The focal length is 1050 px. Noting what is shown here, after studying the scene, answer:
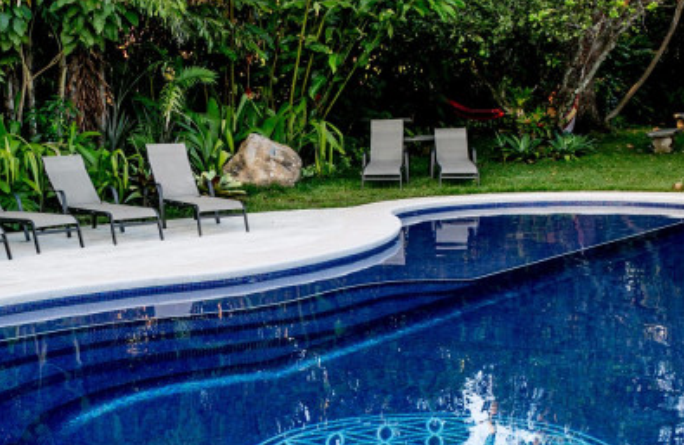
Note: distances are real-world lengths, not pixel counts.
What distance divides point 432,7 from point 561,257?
561 centimetres

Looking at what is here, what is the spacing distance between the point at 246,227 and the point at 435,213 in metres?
3.06

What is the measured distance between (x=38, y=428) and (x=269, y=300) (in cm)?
311

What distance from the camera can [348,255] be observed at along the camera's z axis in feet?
31.1

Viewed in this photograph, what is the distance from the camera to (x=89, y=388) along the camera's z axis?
18.8 ft

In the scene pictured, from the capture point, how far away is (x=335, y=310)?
25.5ft

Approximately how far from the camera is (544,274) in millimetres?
9181

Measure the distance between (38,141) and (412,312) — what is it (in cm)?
562

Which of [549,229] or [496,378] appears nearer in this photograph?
[496,378]

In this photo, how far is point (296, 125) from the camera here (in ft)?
48.6

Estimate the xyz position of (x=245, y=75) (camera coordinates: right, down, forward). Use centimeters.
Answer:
(-137, -207, 1482)

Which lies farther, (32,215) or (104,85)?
(104,85)

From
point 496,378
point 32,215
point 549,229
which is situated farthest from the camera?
point 549,229

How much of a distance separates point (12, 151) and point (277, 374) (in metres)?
5.64

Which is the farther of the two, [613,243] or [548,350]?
[613,243]

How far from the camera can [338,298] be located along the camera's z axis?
26.8 feet

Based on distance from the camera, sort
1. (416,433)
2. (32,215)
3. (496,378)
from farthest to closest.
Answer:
(32,215) → (496,378) → (416,433)

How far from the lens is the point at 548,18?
49.6 feet

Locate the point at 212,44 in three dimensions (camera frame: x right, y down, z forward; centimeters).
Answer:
(-166, -226, 1337)

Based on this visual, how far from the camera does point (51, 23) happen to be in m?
11.2

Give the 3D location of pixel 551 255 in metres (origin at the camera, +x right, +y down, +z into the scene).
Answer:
(1.95, 0.32, 10.04)

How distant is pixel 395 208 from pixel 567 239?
7.67 ft

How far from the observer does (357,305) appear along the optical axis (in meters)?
7.95
